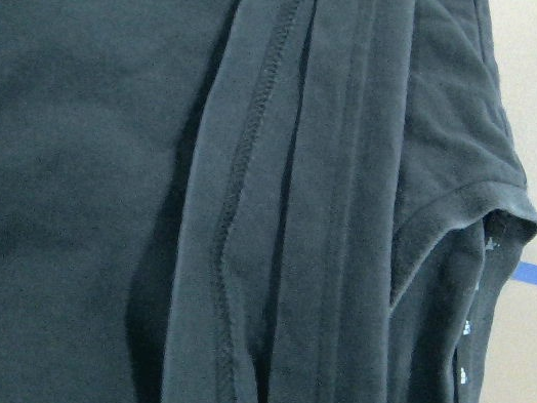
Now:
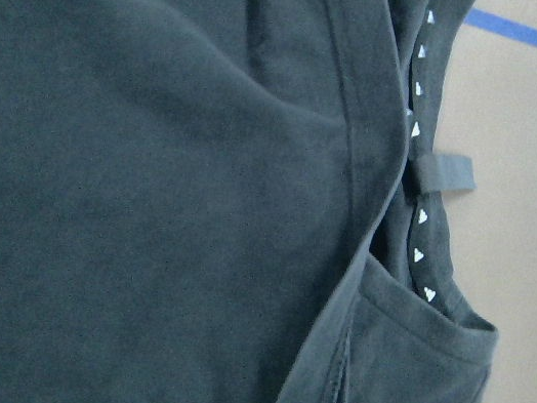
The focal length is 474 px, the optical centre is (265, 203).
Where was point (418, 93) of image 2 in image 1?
[465, 380]
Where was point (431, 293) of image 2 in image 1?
out of view
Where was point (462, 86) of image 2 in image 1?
[502, 348]
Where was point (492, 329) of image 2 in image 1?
out of view
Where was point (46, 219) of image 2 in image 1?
out of view
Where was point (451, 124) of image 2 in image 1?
[491, 394]
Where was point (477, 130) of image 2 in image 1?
[515, 396]
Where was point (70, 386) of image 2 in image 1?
out of view
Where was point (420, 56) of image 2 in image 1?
[467, 333]
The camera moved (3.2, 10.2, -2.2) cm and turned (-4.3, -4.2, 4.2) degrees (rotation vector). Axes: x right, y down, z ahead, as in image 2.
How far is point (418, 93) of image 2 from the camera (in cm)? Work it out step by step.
In image 1: (465, 380)
Lens distortion: small
Without the rotation = (465, 380) rotated by (4.3, 4.2, -4.2) degrees = (513, 330)
Shift in y = 330 - 93 = 237 px
Pixels from centre = 330 - 203 = 127 px
Depth = (focal length * move down - pixels from centre * move ahead) / shift = (474 * 10.2 - 127 * (-2.2)) / 237 = (4834.8 - (-279.4)) / 237 = 5114.2 / 237 = 21.6 cm
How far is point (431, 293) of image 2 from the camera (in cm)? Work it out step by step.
In image 1: out of view, so can't triangulate
Depth by eye: about 21.8 cm
